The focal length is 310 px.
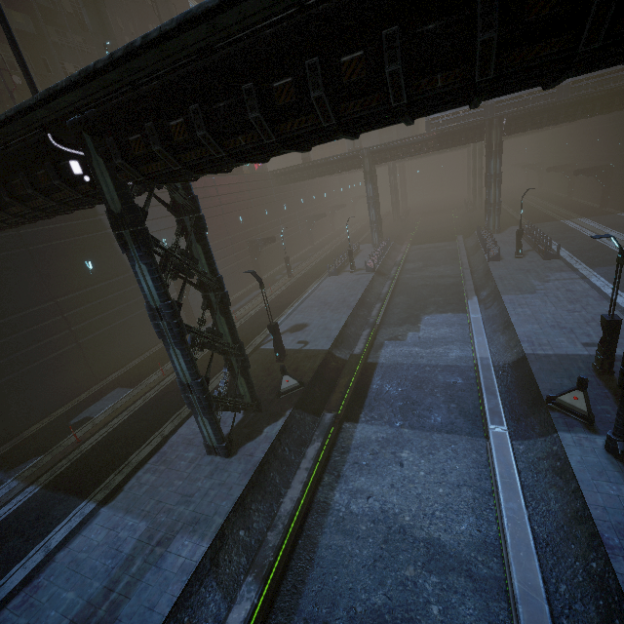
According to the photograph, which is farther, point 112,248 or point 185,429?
point 112,248

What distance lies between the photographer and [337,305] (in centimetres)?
2525

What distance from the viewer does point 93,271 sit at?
68.0ft

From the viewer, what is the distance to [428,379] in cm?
1617

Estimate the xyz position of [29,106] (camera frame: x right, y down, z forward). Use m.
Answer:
(-6.48, -4.72, 7.17)

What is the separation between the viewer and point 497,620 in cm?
745

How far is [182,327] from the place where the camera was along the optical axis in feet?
34.1

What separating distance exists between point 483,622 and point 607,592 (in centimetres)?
282

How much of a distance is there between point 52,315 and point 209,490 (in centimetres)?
1500

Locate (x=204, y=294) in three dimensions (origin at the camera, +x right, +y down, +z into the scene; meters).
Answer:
(-4.37, -0.69, 12.66)

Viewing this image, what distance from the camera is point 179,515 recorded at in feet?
34.3

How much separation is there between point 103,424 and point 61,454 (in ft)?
6.60

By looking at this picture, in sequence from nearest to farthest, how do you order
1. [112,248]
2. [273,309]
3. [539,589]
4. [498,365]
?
[539,589] < [498,365] < [112,248] < [273,309]

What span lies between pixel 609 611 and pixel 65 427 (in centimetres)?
2194

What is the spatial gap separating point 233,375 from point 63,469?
834 cm

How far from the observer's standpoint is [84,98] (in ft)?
24.3

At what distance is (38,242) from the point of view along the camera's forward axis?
1784 centimetres

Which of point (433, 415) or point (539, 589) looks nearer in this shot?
point (539, 589)

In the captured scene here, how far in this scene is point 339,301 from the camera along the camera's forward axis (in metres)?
26.0

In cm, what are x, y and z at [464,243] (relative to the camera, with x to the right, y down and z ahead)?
(1799, -810, 3678)

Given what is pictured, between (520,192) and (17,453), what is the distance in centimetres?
8003

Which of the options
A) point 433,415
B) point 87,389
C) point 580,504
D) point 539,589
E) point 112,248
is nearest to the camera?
point 539,589

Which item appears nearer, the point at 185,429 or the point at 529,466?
the point at 529,466
